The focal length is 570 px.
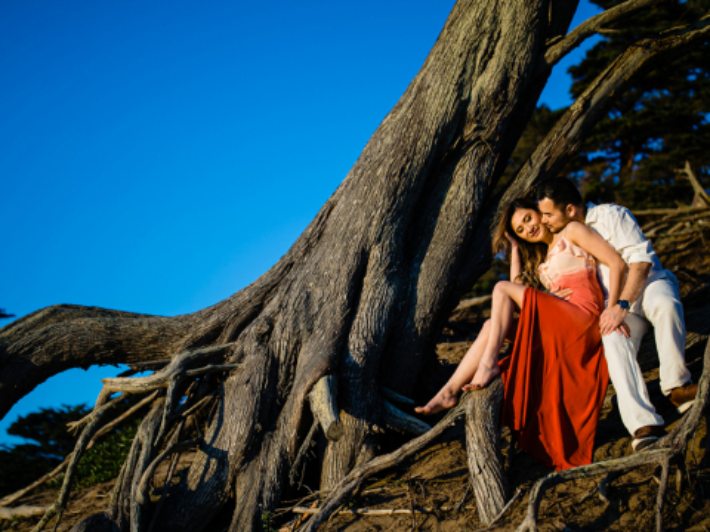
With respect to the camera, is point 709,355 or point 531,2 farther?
point 531,2

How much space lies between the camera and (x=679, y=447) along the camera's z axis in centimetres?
309

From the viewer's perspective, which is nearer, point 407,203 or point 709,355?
point 709,355

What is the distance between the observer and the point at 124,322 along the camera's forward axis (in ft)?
15.3

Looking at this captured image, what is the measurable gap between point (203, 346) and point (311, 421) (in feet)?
3.73

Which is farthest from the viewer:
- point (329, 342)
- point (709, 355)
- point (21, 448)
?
point (21, 448)

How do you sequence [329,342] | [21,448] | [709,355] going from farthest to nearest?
[21,448] > [329,342] > [709,355]

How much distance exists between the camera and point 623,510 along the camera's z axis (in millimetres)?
3211

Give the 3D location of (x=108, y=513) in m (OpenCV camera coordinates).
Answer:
(-1.68, 1.70, 3.80)

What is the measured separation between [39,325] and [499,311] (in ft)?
11.9

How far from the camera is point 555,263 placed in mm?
4180

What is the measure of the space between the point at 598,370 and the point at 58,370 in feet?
13.6

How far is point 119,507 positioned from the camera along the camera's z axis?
3843 mm

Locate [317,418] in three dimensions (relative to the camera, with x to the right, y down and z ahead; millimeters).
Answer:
(-269, 1091, 3997)

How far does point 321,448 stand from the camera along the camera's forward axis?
4.29 meters

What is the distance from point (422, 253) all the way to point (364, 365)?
42.3 inches

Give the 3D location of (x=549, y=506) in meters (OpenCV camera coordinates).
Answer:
(1.16, 1.44, 3.36)

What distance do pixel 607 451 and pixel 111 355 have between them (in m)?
3.86

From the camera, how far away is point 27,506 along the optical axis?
5725mm

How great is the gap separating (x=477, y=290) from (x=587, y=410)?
1111cm

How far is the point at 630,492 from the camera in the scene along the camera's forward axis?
10.9 ft

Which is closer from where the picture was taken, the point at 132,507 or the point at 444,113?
the point at 132,507

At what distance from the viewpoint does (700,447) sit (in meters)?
3.61
